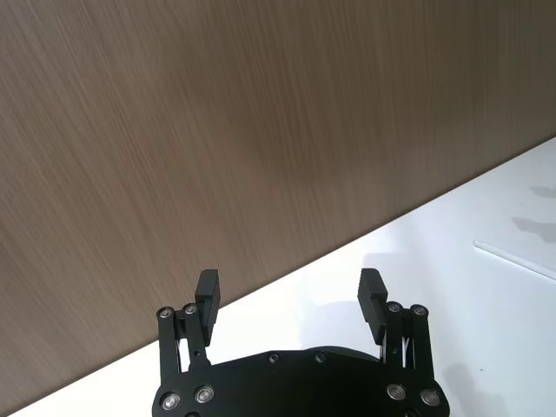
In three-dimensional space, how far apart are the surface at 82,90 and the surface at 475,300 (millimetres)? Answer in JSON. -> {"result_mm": 408}
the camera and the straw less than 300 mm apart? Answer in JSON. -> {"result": false}
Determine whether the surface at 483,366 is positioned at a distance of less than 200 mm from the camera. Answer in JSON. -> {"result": false}
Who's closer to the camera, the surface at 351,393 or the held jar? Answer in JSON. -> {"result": null}
